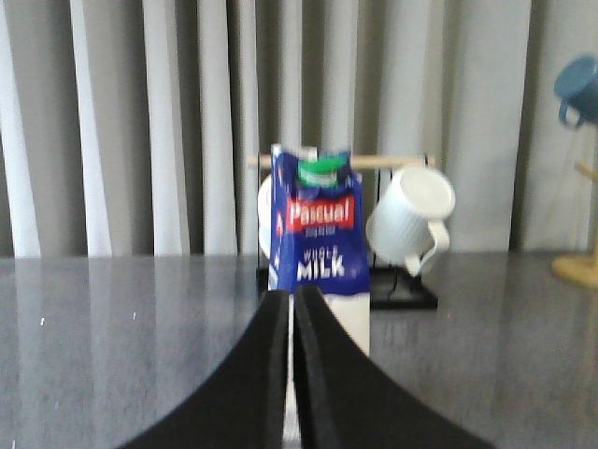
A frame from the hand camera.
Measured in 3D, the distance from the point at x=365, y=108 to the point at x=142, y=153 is 385 millimetres.
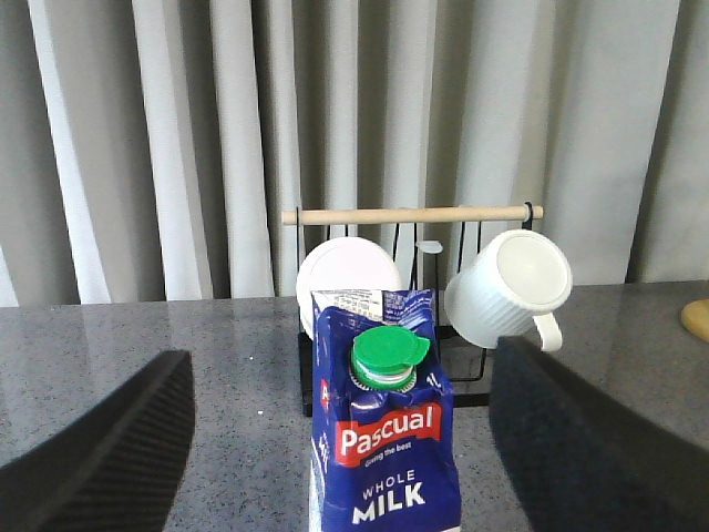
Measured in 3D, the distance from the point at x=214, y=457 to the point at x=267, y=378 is 112 millimetres.
